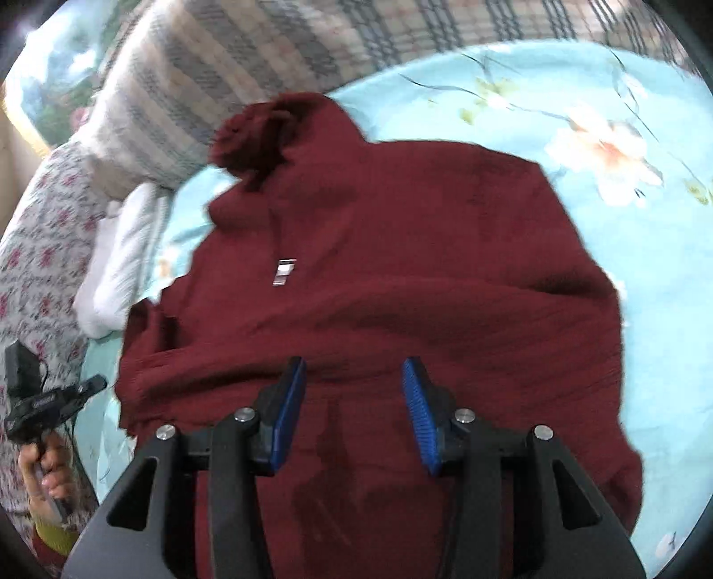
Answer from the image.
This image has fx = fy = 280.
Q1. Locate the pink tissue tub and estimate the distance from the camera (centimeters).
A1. The camera can't see the pink tissue tub from here.

Q2. Find a maroon hoodie. Give the pixel, then the depth in centimeters.
A2. (379, 250), 18.1 centimetres

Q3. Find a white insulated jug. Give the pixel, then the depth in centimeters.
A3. The camera can't see the white insulated jug from here.

